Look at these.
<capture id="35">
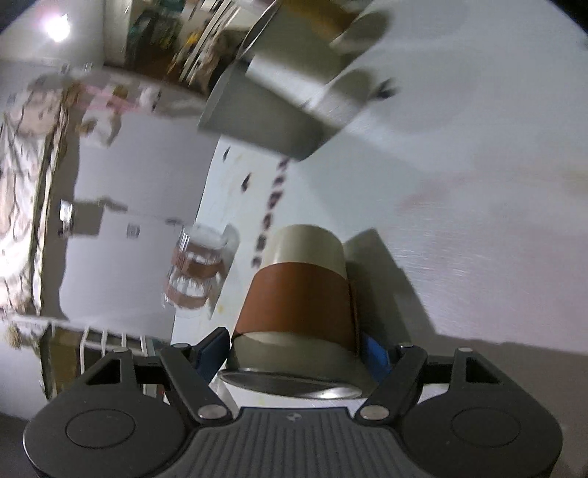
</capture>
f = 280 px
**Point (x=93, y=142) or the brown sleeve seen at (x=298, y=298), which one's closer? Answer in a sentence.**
The nearer one is the brown sleeve seen at (x=298, y=298).

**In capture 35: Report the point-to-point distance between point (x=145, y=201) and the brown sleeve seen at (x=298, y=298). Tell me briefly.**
1.108 m or so.

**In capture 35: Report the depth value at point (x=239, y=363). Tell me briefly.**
0.121 m from the camera.

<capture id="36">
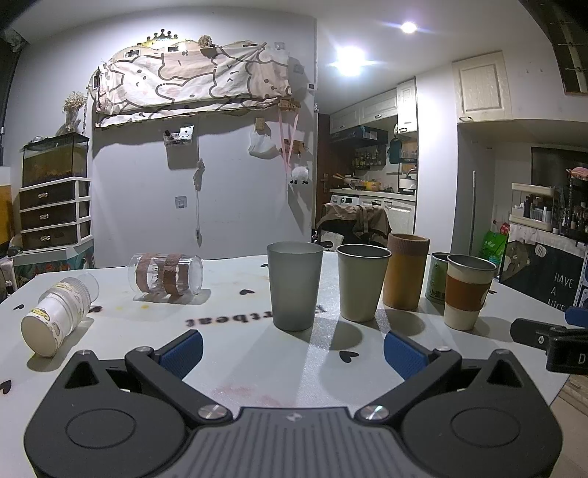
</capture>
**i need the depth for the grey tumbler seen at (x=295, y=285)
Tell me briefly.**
Roughly 0.347 m from the viewpoint.

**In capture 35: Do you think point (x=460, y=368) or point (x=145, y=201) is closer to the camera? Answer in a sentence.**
Point (x=460, y=368) is nearer.

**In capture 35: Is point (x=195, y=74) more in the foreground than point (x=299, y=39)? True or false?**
false

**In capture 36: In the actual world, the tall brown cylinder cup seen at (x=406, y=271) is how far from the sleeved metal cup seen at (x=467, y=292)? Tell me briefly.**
0.110 m

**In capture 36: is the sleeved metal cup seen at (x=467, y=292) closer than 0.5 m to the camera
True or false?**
true

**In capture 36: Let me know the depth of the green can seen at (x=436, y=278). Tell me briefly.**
0.452 m or so.

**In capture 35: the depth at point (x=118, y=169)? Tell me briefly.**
0.904 m, roughly.

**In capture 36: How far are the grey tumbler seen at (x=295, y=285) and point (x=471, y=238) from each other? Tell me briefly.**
Roughly 1.777 m.

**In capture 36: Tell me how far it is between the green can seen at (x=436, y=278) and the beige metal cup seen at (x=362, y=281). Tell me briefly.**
roughly 0.183 m

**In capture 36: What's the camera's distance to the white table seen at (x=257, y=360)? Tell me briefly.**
0.301 m, roughly.

